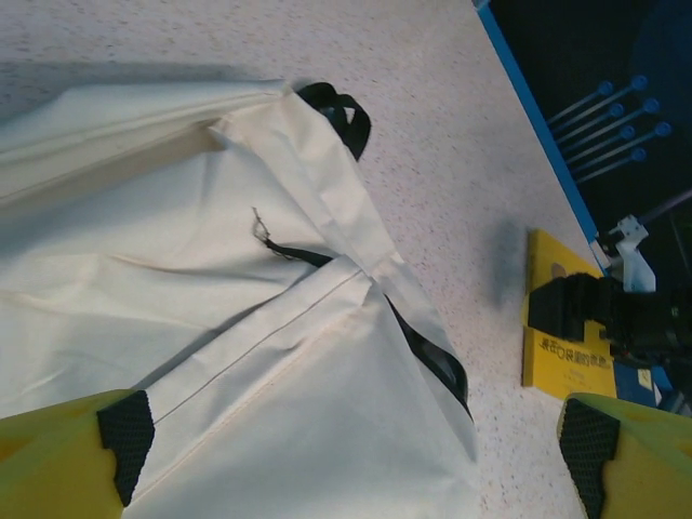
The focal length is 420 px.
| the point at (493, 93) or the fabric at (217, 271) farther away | the point at (493, 93) |
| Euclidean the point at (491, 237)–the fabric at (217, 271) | 0.355 m |
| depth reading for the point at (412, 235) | 0.441 m |
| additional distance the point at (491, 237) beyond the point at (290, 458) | 0.241 m |
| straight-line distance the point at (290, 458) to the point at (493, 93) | 0.571 m |
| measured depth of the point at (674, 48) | 0.552 m |
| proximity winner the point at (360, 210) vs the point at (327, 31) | the point at (360, 210) |
